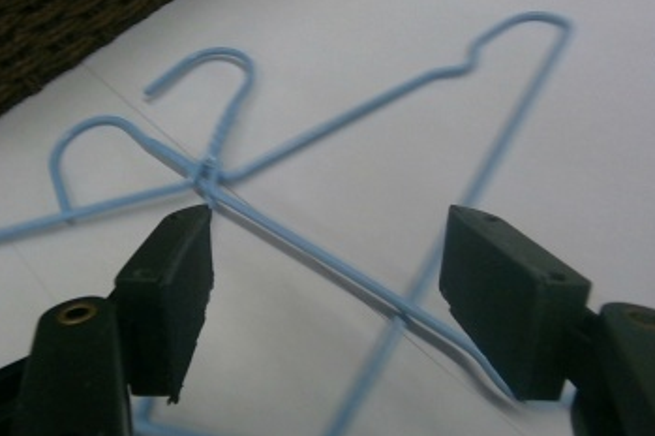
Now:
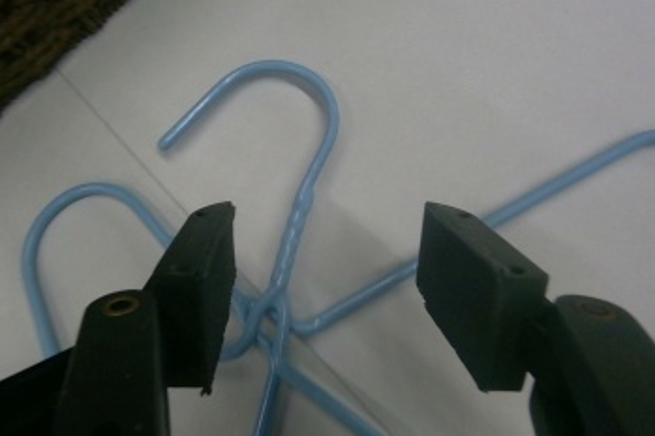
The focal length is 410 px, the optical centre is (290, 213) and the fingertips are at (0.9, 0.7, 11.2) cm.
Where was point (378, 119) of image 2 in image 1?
[281, 75]
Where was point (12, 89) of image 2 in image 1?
[53, 70]
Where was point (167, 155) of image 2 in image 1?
[149, 101]
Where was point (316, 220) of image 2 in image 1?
[240, 126]
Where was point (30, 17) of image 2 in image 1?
[72, 25]
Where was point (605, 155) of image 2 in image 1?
[413, 82]
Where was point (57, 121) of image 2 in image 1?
[79, 89]
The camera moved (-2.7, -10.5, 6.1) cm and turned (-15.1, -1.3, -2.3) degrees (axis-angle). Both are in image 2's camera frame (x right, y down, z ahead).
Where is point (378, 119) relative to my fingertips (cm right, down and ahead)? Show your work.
Match in image 1: (281, 75)
Lens distortion: small
Corrected for the turn = (281, 75) rotated by (15.1, 1.3, 2.3) degrees = (298, -61)
Shift in y = -61 - 119 = -180 px
Pixels from centre = -61 - 213 = -274 px
Depth = (focal length * move down - pixels from centre * move ahead) / shift = (410 * (-10.5) - (-274) * 6.1) / (-180) = (-4305 - (-1671.4)) / (-180) = -2633.6 / (-180) = 14.6 cm
Right of the camera = (x - centre x) * depth / focal length = (378 - 290) * 14.6 / 410 = 3.1 cm
Down from the camera = (y - centre y) * depth / focal length = (119 - 213) * 14.6 / 410 = -3.3 cm
From the fingertips = (right, down, depth) - fingertips = (3.1, -3.3, 14.6) - (0.9, 0.7, 11.2) = (2.2, -4.0, 3.4) cm
If I closed now, would that point be between the fingertips? no
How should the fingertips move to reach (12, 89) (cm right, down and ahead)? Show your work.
Match in image 1: (53, 70)
Lens distortion: small
Corrected for the turn = (53, 70) rotated by (15.1, 1.3, 2.3) degrees = (41, -75)
Shift in y = -75 - 89 = -164 px
Pixels from centre = -75 - 213 = -288 px
Depth = (focal length * move down - pixels from centre * move ahead) / shift = (410 * (-10.5) - (-288) * 6.1) / (-164) = (-4305 - (-1756.8)) / (-164) = -2548.2 / (-164) = 15.5 cm
Right of the camera = (x - centre x) * depth / focal length = (12 - 290) * 15.5 / 410 = -10.5 cm
Down from the camera = (y - centre y) * depth / focal length = (89 - 213) * 15.5 / 410 = -4.7 cm
From the fingertips = (right, down, depth) - fingertips = (-10.5, -4.7, 15.5) - (0.9, 0.7, 11.2) = (-11.4, -5.4, 4.3) cm
If I closed now, would that point be between the fingertips? no
